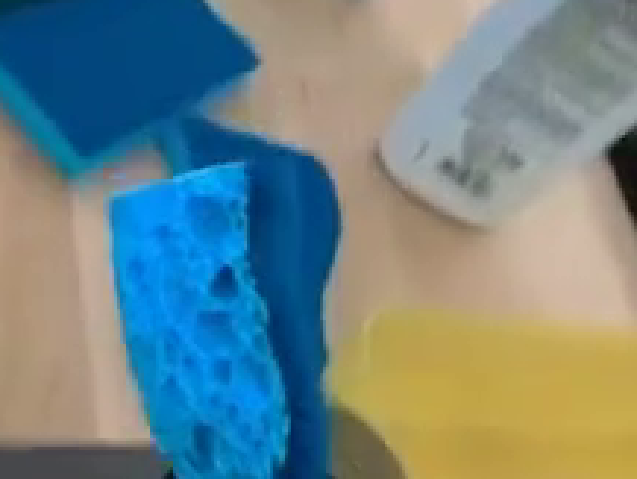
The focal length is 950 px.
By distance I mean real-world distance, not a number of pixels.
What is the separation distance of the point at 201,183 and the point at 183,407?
21 mm

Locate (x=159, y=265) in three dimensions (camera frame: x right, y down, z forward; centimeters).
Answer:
(-1.5, 0.3, 8.9)

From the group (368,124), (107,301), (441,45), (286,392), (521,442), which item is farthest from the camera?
(441,45)

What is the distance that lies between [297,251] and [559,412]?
30.3 centimetres

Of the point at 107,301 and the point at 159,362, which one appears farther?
the point at 107,301

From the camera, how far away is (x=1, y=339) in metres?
0.28

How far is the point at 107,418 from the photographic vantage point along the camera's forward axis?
0.28 m

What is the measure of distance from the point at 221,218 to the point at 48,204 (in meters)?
0.24

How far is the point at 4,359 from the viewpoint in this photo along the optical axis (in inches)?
10.83

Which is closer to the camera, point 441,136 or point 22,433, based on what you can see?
point 22,433

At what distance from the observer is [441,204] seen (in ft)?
1.37

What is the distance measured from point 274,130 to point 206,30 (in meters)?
0.05

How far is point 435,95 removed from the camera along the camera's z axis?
399 millimetres

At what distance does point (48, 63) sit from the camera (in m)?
0.33

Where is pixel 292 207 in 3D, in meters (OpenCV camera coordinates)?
(-0.003, -0.003, 0.094)

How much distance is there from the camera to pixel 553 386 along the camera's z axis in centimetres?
35.2

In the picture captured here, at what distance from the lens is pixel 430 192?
41.6 cm

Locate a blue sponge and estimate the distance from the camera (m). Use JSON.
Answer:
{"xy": [218, 333], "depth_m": 0.088}
